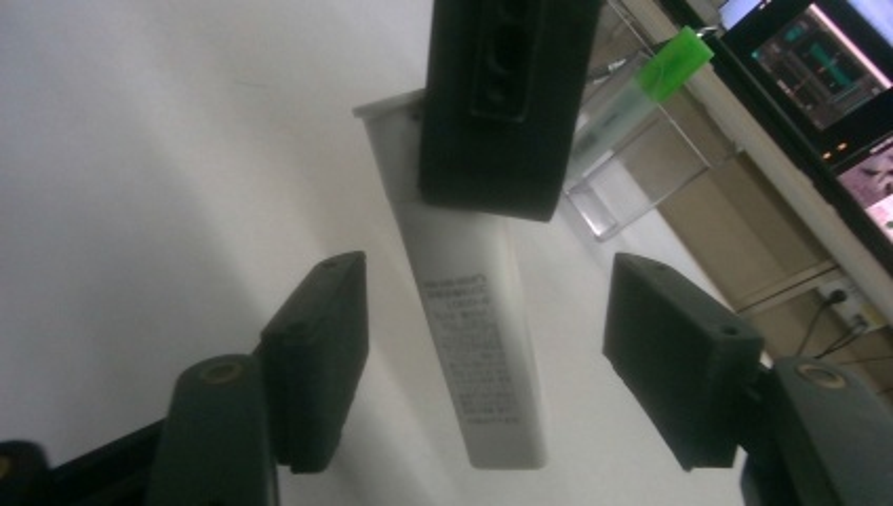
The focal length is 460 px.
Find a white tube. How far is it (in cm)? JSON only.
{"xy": [458, 243], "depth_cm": 8.6}
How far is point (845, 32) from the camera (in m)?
1.382
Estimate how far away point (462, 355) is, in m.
0.098
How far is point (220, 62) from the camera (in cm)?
18.6
